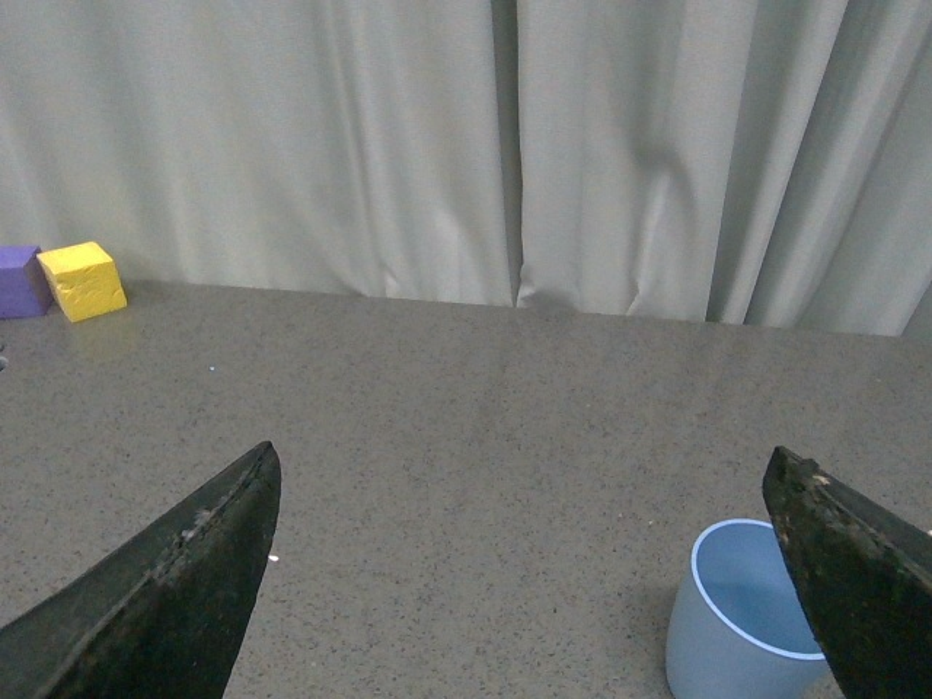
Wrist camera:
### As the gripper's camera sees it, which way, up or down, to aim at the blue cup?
Down

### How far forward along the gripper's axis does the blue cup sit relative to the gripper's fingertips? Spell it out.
Eight centimetres

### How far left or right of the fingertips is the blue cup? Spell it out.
Right: eleven centimetres

